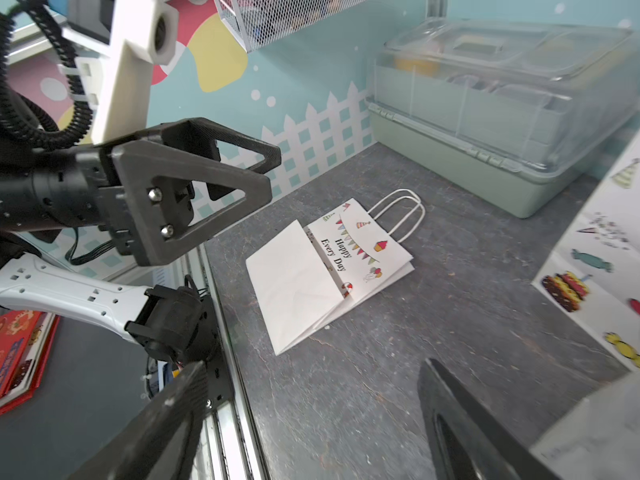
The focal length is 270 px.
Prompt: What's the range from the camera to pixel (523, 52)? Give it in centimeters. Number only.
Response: 42.3

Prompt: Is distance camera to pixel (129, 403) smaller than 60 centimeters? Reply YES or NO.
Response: YES.

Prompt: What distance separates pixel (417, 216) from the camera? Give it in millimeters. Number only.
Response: 547

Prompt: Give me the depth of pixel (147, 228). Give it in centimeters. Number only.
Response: 15.1

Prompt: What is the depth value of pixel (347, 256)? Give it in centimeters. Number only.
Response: 51.9

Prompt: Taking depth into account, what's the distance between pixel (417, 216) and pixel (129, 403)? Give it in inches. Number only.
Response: 23.6

